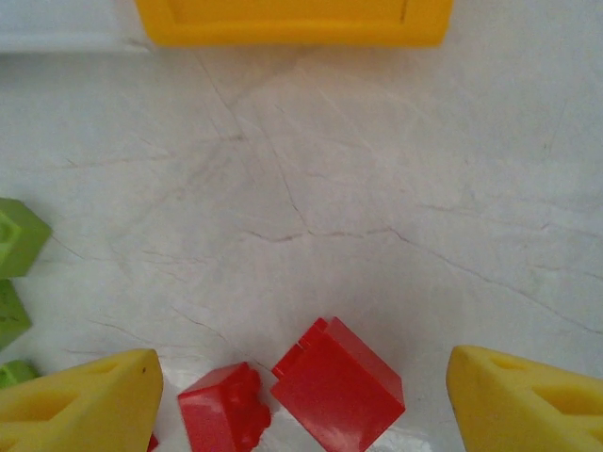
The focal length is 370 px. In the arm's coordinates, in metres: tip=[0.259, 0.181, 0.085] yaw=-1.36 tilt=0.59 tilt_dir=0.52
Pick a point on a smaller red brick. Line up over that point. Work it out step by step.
Smaller red brick: at (224, 411)
Where the gripper would land: (326, 334)
Error right in the image: about -0.040 m
Error up in the image: about -0.030 m
Image right, in the arm's axes = (cos(yaw), sin(yaw)) = (cos(-1.36), sin(-1.36)) = (0.209, -0.978)
Image up, in the arm's axes = (-sin(yaw), cos(yaw)) = (0.978, 0.209)
Move = error right * image right + error up * image up = -0.040 * (0.209, -0.978) + (-0.030) * (0.978, 0.209) = (-0.038, 0.033) m
Goal = tip + move = (0.259, 0.181) + (-0.038, 0.033) = (0.221, 0.214) m
Length of the move = sqrt((-0.038)^2 + 0.033^2) = 0.050 m
Lined up already (within 0.02 m)? 0.050 >= 0.02, so no
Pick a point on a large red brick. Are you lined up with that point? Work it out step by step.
Large red brick: at (337, 380)
Where the gripper would land: (326, 334)
Error right in the image: about 0.004 m
Error up in the image: about -0.016 m
Image right, in the arm's axes = (cos(yaw), sin(yaw)) = (cos(-1.36), sin(-1.36)) = (0.209, -0.978)
Image up, in the arm's axes = (-sin(yaw), cos(yaw)) = (0.978, 0.209)
Move = error right * image right + error up * image up = 0.004 * (0.209, -0.978) + (-0.016) * (0.978, 0.209) = (-0.015, -0.007) m
Goal = tip + move = (0.259, 0.181) + (-0.015, -0.007) = (0.244, 0.174) m
Length of the move = sqrt((-0.015)^2 + (-0.007)^2) = 0.017 m
Lined up (within 0.02 m)? 0.017 < 0.02, so yes
